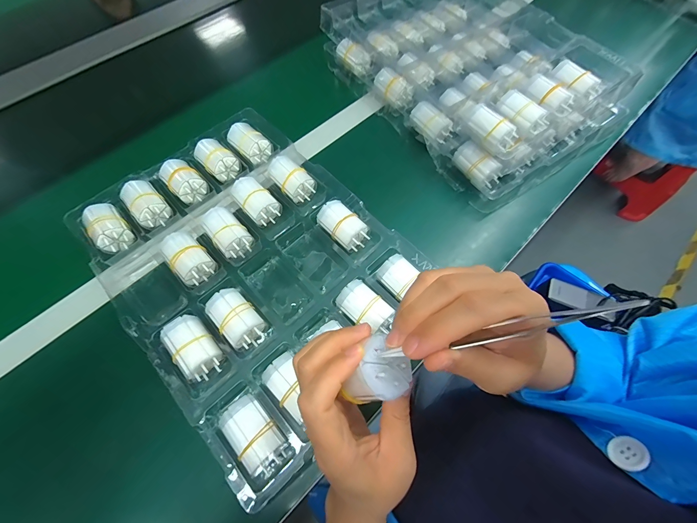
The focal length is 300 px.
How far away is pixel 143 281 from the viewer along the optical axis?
1.130ft

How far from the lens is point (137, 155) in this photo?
1319mm

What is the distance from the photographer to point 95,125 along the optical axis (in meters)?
1.21

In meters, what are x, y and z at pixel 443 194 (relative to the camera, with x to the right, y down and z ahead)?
(0.128, -0.090, 0.405)

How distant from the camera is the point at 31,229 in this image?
3.504 feet

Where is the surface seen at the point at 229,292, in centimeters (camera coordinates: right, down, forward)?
(-12.5, 3.3, 31.4)

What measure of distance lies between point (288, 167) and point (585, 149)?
1.410ft

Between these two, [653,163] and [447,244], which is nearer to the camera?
[447,244]

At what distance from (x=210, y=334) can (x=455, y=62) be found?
1.668 feet

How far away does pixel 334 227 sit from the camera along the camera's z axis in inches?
13.58

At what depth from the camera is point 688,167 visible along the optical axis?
0.98 meters

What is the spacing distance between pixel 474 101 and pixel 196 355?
47.7cm

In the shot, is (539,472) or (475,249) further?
(475,249)

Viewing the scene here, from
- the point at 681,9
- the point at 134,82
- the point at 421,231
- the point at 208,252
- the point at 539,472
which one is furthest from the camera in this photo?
the point at 134,82

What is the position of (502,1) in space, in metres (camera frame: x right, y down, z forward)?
(0.251, -0.425, 0.490)

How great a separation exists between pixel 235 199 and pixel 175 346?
0.18 m

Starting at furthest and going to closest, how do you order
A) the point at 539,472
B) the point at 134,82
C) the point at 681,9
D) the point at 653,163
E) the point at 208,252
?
the point at 134,82 → the point at 653,163 → the point at 681,9 → the point at 208,252 → the point at 539,472

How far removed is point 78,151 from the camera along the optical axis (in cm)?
119.5

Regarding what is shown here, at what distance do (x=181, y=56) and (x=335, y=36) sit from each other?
107.9cm

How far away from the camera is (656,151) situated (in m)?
0.98

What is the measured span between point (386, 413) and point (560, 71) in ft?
1.60

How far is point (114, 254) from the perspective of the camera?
34.7 cm

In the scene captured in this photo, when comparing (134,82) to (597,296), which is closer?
(597,296)
